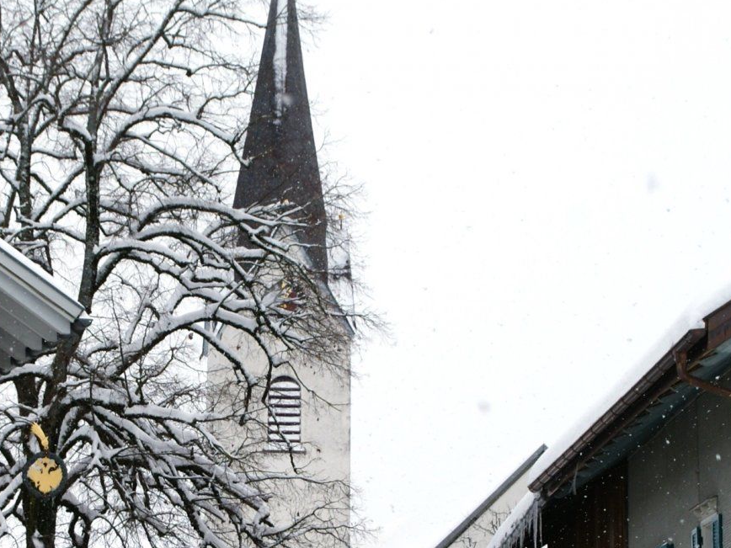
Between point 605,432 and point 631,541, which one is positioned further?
point 631,541

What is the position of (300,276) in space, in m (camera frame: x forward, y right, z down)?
(30.91, -0.99, 0.04)

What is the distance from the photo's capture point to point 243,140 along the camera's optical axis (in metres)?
31.5

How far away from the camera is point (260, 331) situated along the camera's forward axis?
101 ft

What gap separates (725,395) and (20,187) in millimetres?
15099

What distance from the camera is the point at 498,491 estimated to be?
64.4 m

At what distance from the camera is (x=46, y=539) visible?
31.1 meters

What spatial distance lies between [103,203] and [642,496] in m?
9.97

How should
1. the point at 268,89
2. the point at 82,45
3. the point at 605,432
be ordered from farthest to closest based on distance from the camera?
the point at 268,89 > the point at 82,45 > the point at 605,432

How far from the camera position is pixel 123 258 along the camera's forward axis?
103 feet

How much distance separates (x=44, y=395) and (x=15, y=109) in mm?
4500

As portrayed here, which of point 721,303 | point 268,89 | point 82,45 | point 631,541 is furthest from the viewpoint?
point 268,89

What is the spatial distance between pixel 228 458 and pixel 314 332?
238cm

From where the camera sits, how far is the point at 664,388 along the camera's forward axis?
2019 cm

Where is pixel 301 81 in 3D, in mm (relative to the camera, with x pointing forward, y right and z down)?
(71330, -2234, -6729)

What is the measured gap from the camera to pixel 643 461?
26.1 meters

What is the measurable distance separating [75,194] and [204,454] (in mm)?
4623

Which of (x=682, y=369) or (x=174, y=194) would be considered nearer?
(x=682, y=369)

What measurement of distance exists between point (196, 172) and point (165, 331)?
98.7 inches

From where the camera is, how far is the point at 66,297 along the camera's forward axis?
80.5 feet

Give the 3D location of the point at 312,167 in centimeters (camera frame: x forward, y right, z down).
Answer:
(3513, -91, -184)

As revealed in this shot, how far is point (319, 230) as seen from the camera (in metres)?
31.5

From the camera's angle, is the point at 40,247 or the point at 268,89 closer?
the point at 40,247
